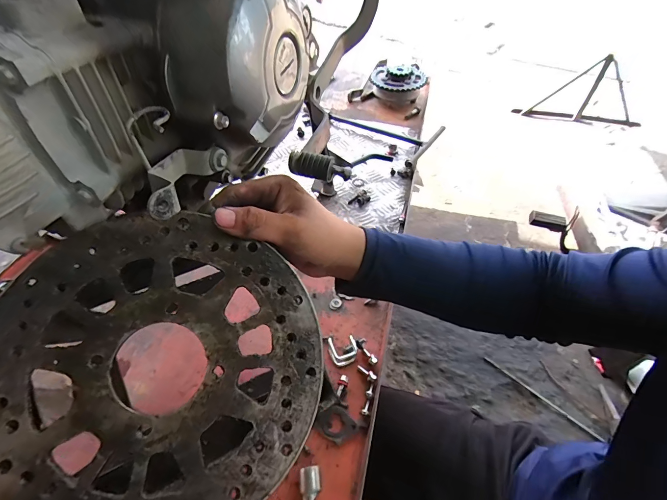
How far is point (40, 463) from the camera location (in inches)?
7.65

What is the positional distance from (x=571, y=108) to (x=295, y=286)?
201.0cm

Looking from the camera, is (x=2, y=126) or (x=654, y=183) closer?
(x=2, y=126)

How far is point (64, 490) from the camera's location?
0.194 m

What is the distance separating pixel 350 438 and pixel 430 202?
99.8cm

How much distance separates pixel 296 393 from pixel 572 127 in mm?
1897

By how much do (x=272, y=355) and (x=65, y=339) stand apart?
0.435 ft

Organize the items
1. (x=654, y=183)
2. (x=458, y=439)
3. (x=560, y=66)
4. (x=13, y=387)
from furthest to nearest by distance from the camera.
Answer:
(x=560, y=66), (x=654, y=183), (x=458, y=439), (x=13, y=387)

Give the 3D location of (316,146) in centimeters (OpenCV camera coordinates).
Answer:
(-1.5, -9.2, 29.1)

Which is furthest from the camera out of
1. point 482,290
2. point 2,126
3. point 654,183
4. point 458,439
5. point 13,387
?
point 654,183

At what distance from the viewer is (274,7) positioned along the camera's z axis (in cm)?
23.4

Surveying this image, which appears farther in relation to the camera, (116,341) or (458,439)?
(458,439)

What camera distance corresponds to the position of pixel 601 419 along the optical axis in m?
0.742

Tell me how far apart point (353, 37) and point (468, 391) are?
0.784 meters

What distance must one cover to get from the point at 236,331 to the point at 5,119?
175mm

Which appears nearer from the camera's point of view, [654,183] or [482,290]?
[482,290]

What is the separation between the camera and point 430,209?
3.944 feet

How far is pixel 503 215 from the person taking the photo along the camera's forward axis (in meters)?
1.169

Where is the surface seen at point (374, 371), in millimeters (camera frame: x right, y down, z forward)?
(51, 151, 407)

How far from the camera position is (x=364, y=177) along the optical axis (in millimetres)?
662

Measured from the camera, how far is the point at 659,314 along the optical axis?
10.06 inches

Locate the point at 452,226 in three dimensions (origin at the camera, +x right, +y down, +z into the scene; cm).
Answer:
(41.6, -8.1, 115.1)

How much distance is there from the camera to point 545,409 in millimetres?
769
